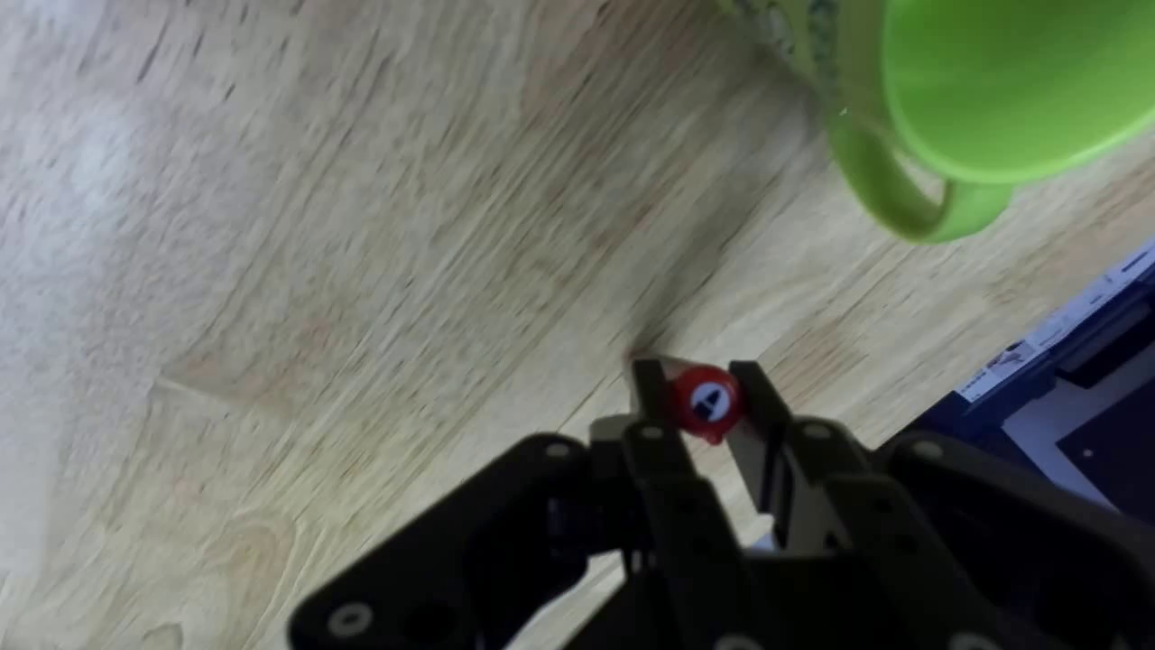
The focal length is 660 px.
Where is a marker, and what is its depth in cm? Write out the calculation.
Location: (709, 402)
Edges: (703, 365), (712, 443)
Size in pixels = √((712 − 703)² + (443 − 365)²) = 79 px
True size ≈ 1.9 cm
Distance = focal length × true size ÷ size in pixels = 660 × 1.9 ÷ 79 = 15.9 cm
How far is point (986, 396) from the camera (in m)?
0.739
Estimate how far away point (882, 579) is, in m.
0.082
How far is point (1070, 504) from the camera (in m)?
0.106
